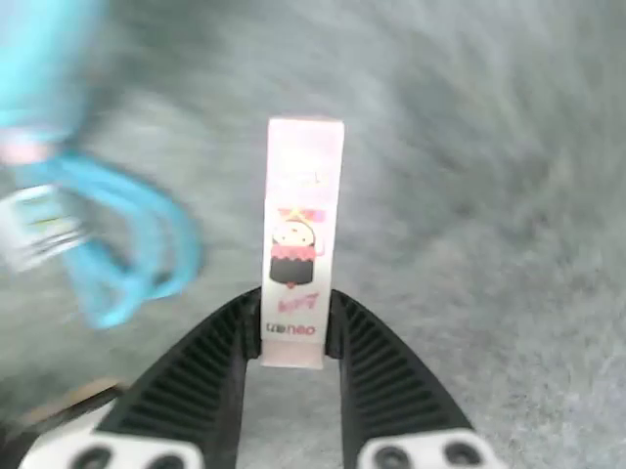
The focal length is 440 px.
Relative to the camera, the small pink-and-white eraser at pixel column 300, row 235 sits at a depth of 11 cm.
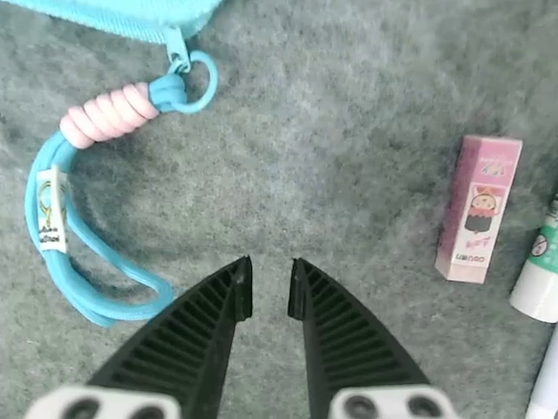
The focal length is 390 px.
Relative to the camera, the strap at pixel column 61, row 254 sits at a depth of 16 cm.
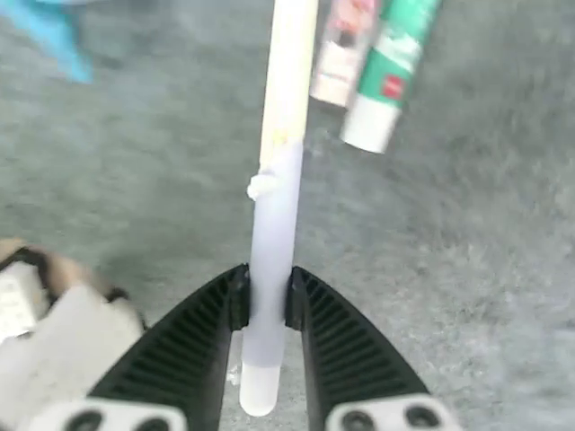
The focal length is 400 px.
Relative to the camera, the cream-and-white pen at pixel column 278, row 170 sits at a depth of 12 cm.
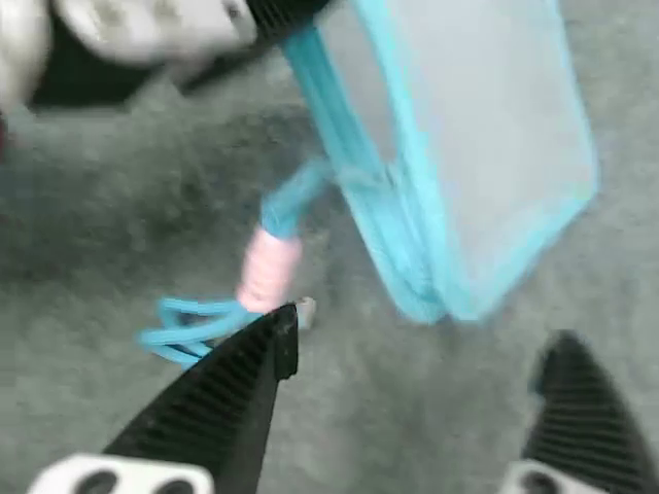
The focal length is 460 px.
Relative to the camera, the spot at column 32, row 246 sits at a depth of 21 cm.
